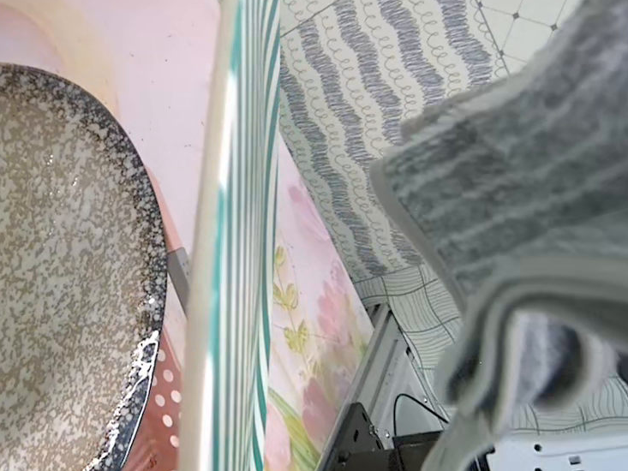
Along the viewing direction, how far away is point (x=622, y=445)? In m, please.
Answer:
0.559
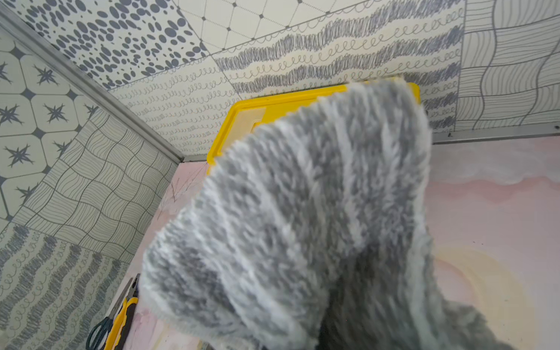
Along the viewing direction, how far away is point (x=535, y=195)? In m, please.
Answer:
0.355
